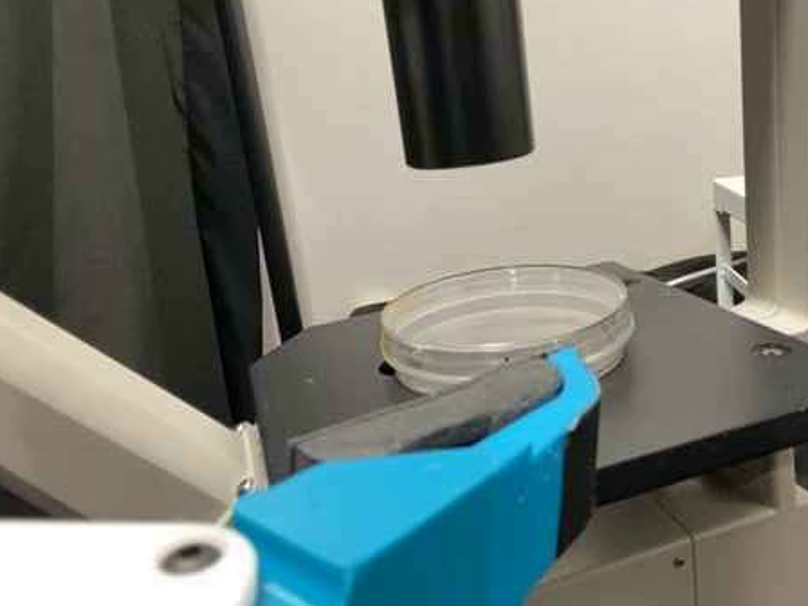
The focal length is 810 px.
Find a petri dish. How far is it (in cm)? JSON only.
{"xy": [468, 323], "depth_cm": 29.4}
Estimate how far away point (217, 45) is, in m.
0.939
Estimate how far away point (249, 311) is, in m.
1.021
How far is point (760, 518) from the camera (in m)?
0.289
